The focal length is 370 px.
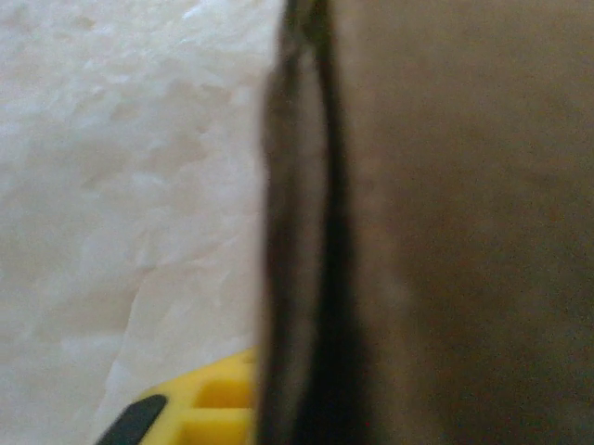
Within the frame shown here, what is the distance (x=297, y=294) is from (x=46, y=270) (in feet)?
0.383

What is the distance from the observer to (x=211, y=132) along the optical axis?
213 mm

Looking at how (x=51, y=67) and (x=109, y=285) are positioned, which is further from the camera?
(x=51, y=67)

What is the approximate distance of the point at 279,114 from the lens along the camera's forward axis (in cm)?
21.5

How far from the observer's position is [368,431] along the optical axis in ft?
0.199

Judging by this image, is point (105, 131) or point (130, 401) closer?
point (130, 401)

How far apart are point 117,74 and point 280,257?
0.537 ft

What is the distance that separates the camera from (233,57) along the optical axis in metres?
0.245

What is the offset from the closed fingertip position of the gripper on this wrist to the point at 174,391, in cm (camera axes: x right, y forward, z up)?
(-2.2, -2.8, 0.4)

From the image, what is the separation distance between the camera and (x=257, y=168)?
0.664ft

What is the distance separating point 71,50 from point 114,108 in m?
0.065

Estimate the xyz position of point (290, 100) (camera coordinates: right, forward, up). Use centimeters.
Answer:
(0.0, 21.6, 7.4)

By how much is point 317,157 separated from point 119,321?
12.5cm

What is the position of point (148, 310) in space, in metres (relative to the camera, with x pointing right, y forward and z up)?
(-0.063, 0.162, -0.038)

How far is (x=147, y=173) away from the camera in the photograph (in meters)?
0.196

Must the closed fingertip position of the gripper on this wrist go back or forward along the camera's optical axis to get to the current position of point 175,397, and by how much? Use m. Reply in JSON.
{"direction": "back", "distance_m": 0.030}

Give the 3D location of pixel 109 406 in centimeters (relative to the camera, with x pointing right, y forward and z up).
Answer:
(-7.2, 14.3, -7.2)

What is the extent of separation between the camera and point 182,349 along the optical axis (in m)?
0.155

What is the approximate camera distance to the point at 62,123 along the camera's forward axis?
0.687ft

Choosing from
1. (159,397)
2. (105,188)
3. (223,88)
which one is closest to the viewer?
(159,397)

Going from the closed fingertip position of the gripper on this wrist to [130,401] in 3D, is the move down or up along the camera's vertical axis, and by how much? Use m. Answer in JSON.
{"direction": "down", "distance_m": 0.036}

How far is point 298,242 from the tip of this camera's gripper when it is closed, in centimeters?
8.6

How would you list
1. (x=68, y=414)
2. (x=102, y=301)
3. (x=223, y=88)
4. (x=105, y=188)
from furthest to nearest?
(x=223, y=88)
(x=105, y=188)
(x=102, y=301)
(x=68, y=414)

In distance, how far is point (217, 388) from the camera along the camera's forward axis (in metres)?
0.072

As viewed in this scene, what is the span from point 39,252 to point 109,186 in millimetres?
46

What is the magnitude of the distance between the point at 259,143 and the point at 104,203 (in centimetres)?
8.9

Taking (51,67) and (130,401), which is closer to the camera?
(130,401)
